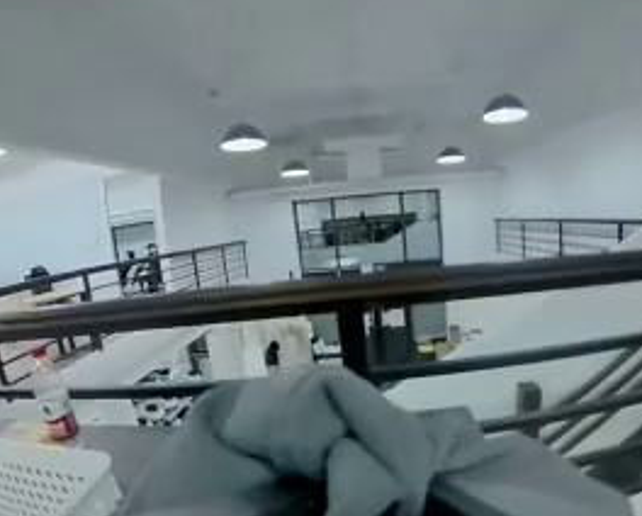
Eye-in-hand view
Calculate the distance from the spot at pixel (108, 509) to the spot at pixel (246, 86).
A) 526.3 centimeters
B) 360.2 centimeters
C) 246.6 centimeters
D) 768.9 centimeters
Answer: A
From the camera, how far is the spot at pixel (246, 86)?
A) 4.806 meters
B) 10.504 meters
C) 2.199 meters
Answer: A
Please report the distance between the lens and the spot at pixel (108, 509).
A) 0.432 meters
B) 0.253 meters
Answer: B
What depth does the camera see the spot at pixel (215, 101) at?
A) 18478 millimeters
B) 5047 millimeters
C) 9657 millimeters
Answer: B
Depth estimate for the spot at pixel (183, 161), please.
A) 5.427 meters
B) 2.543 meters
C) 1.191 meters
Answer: A
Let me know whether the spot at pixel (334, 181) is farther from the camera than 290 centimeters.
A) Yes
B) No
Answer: A
